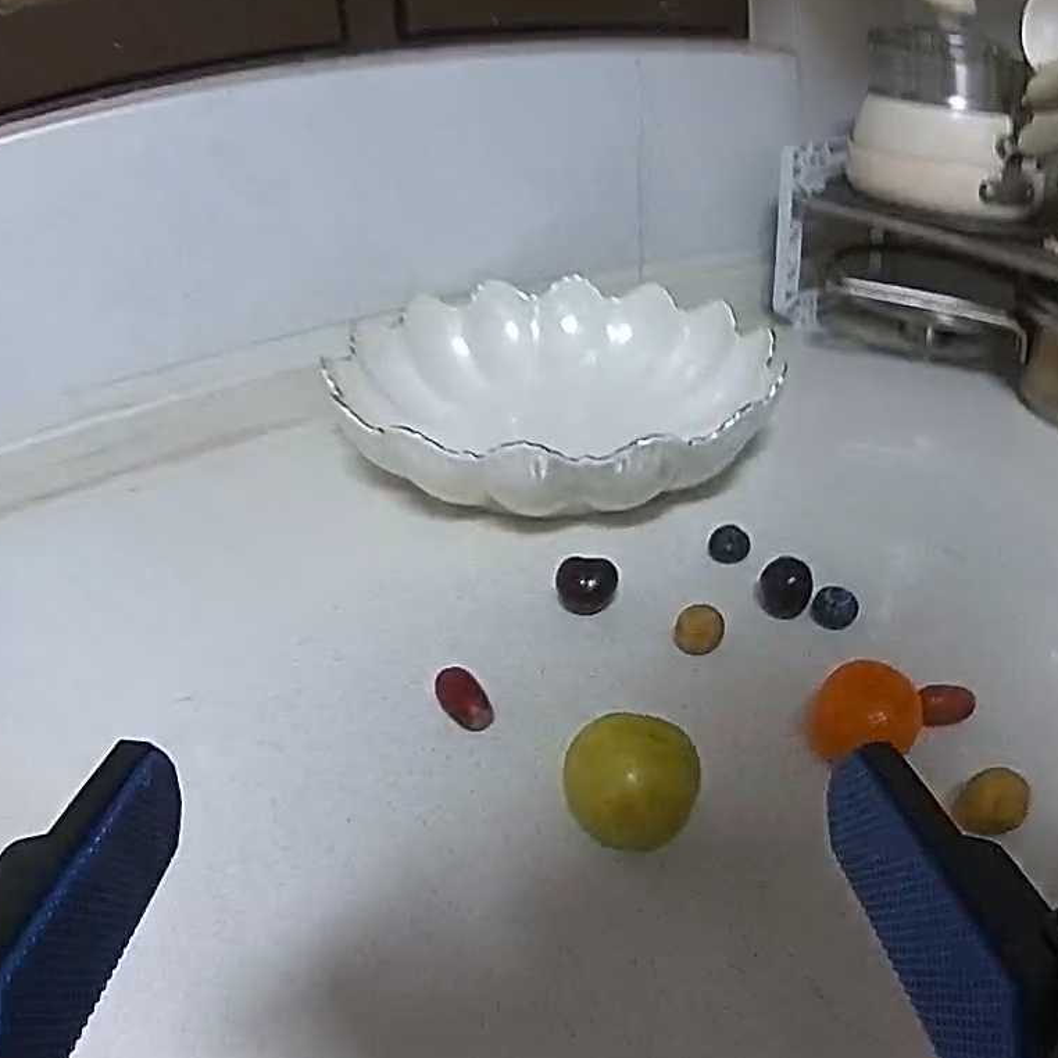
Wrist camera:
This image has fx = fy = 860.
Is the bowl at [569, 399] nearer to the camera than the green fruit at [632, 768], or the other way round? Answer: The green fruit, by the look of it.
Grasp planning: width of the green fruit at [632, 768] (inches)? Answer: Somewhere near 1.8 inches.
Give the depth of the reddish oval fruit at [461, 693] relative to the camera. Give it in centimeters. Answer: I'd say 35.1 centimeters.
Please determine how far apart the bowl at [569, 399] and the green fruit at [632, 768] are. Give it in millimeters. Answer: That's roughly 368 millimeters.
